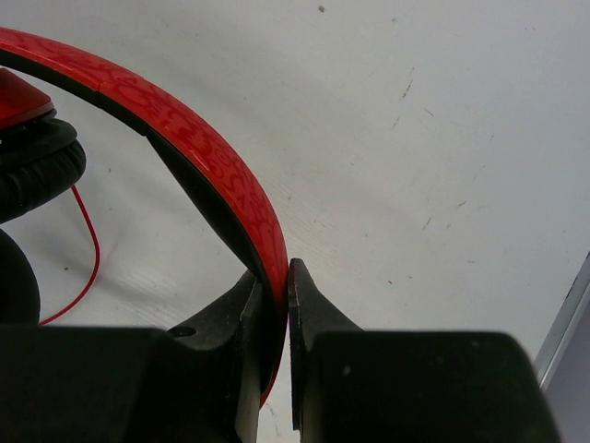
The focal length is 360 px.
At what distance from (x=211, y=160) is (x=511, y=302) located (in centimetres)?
39.0

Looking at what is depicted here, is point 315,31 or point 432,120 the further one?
point 432,120

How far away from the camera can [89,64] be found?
3.92 inches

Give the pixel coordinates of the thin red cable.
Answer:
(96,245)

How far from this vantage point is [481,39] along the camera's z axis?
374mm

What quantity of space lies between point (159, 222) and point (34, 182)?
200 millimetres

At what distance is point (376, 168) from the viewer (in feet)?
1.148

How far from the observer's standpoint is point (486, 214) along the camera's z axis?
375mm

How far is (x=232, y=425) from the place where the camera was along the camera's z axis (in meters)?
0.063

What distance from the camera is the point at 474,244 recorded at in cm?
37.2

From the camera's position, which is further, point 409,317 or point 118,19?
point 409,317

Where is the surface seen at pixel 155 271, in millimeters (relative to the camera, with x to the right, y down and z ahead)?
(-120, 38, 308)

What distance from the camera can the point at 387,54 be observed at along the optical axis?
35.2 cm

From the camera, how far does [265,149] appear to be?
328mm

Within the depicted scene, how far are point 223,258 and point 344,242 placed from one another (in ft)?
0.371

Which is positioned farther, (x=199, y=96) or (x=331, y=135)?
(x=331, y=135)

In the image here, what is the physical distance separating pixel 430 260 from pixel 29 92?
34.0cm

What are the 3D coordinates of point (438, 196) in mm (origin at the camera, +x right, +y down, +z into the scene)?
(144, -31, 363)
